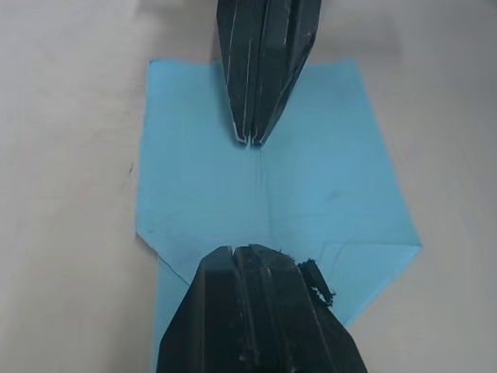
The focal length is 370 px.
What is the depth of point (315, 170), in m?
0.11
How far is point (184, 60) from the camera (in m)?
0.14
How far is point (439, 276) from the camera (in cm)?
9.8
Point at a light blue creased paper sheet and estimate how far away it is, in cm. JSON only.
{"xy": [316, 195], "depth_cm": 10.7}
